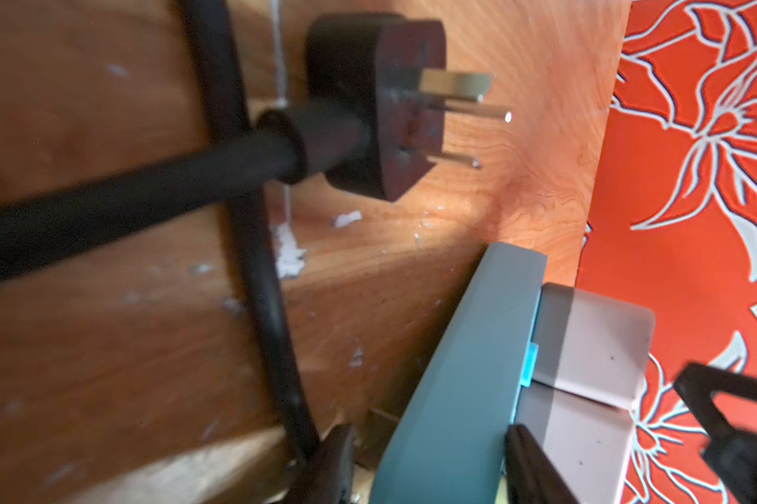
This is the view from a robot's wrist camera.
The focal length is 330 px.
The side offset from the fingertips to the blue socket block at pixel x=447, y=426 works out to 0.3 in right.
